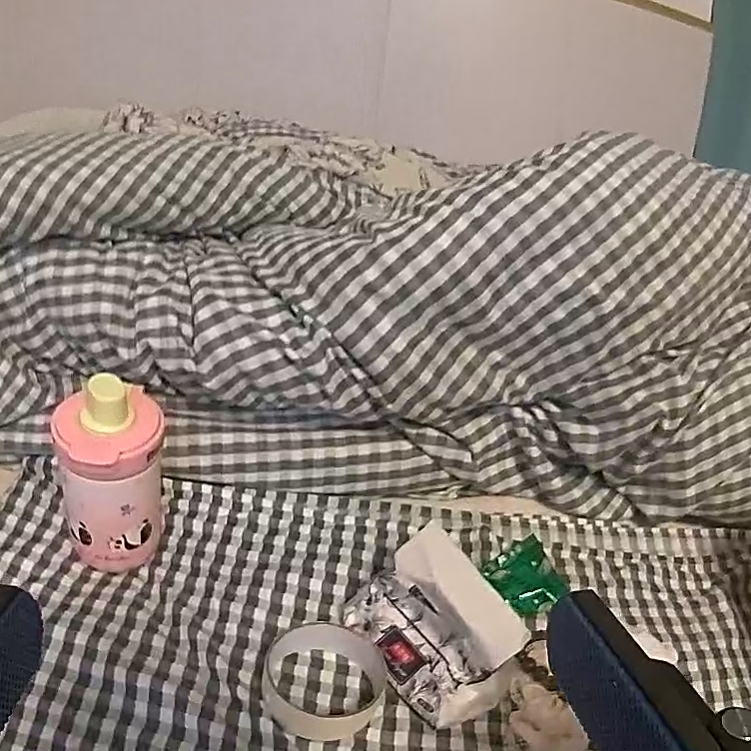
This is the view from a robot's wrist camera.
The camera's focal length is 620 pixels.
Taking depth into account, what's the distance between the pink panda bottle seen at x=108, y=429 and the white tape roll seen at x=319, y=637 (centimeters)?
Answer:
approximately 20.6 centimeters
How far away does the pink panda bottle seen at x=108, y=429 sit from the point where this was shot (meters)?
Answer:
approximately 0.411 meters
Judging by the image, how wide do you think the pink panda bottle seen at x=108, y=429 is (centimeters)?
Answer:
approximately 7.4 centimeters
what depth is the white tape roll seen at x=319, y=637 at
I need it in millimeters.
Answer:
approximately 413 millimeters
